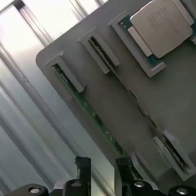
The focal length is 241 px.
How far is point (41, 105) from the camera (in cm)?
22.6
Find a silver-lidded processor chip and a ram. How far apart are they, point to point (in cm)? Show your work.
Silver-lidded processor chip: pixel (162, 25), depth ≈ 19.8 cm
Ram: pixel (90, 112), depth ≈ 20.2 cm
Difference in the image plane ≈ 9.3 cm
Depth difference = 20.2 − 19.8 = 0.4 cm
Total distance = √(difference in the image plane² + depth difference²) = √(9.3² + 0.4²) = 9.3 cm
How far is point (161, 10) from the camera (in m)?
0.20
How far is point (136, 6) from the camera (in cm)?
21.1
